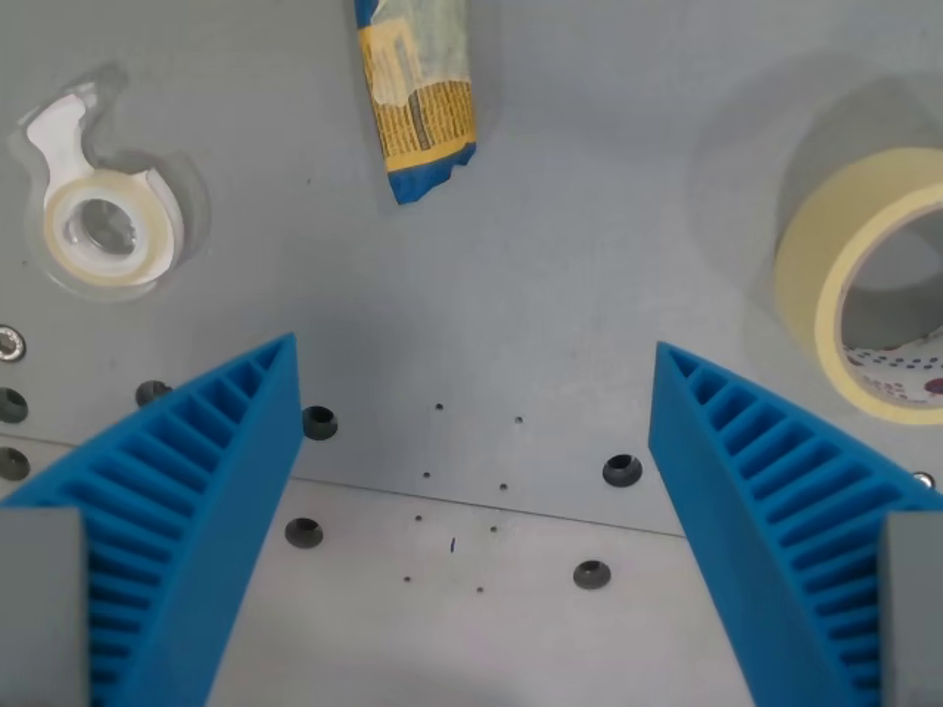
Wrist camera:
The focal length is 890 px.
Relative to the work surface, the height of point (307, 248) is 0 mm.
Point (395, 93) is 31 mm above the work surface.
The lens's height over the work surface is 350 mm.
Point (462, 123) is 23 mm above the work surface.
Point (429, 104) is 30 mm above the work surface.
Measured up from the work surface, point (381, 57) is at 29 mm.
